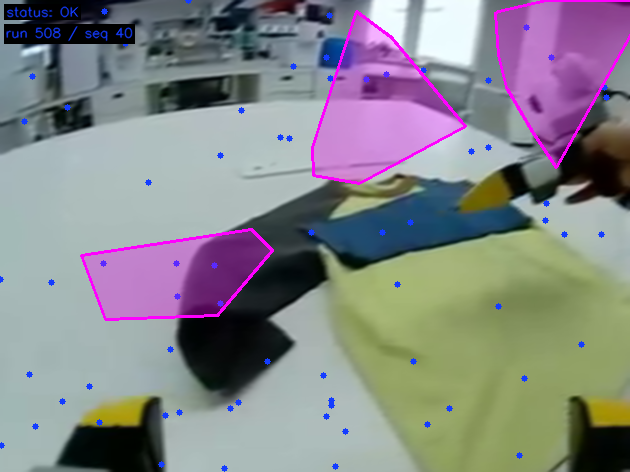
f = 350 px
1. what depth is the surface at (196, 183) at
522 millimeters
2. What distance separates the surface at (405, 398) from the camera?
217 millimeters
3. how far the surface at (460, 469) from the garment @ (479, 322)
144 millimeters
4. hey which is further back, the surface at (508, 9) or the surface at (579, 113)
The surface at (508, 9)
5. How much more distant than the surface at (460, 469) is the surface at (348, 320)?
113 millimeters
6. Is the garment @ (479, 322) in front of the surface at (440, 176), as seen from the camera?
Yes
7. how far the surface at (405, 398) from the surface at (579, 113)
292 millimeters
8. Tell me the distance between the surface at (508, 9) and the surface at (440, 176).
4443 millimeters
